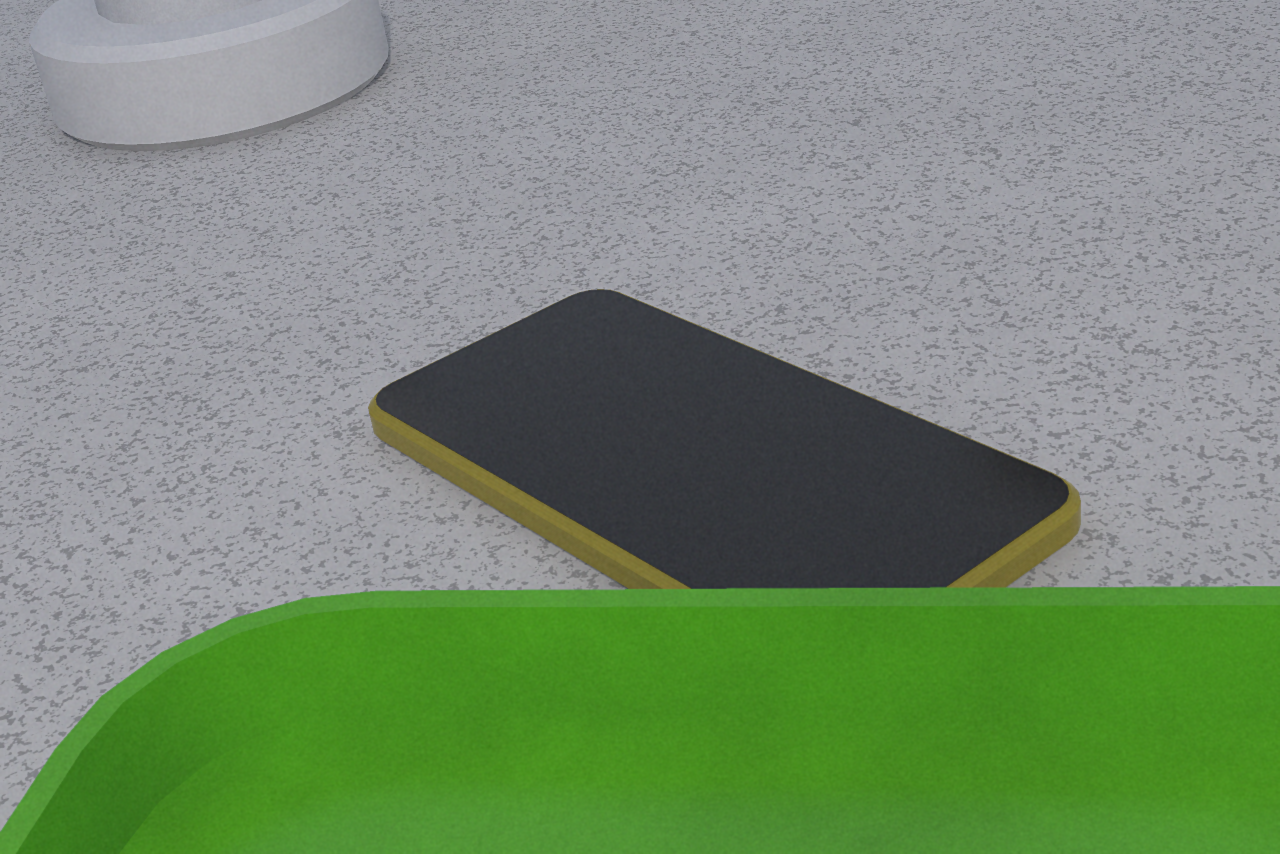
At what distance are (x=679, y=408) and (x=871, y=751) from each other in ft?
0.35

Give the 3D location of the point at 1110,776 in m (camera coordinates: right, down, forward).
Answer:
(0.070, 0.052, 0.258)

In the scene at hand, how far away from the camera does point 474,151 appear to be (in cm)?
52.0

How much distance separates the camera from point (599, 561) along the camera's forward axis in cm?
32.1

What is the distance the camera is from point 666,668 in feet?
0.92

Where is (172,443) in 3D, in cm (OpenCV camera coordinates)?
(-10.5, 0.4, 38.9)

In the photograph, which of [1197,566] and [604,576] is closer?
[1197,566]

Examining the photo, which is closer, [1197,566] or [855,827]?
[855,827]

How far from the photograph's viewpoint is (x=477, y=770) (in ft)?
0.91

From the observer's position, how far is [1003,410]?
13.99 inches

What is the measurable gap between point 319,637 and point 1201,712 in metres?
0.14

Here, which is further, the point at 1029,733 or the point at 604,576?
the point at 604,576

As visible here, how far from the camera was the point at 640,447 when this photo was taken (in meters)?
0.35

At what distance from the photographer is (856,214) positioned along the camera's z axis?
1.464 feet

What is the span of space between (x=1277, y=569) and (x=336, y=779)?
16.3 centimetres

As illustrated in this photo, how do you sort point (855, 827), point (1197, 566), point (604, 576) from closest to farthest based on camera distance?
point (855, 827)
point (1197, 566)
point (604, 576)

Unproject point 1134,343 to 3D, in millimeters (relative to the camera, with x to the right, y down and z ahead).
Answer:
(106, -18, 372)

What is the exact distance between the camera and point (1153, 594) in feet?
0.85

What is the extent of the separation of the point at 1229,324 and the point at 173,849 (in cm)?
24.1

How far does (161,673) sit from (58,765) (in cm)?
2.3

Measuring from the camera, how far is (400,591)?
0.29 metres

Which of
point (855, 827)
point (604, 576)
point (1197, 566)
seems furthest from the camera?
point (604, 576)

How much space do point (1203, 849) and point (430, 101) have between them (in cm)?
38.9
